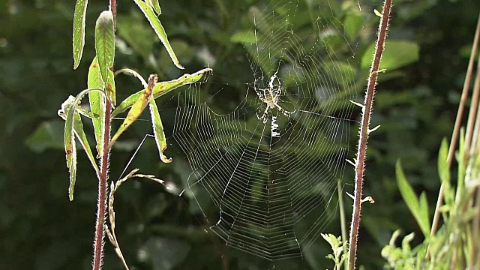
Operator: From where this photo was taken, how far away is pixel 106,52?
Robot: ~74.7 centimetres
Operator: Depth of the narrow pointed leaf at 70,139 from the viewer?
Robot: ~74.5 centimetres
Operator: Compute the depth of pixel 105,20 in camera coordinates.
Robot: ~74.0 centimetres
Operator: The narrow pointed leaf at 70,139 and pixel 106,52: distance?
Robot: ~7.0 centimetres
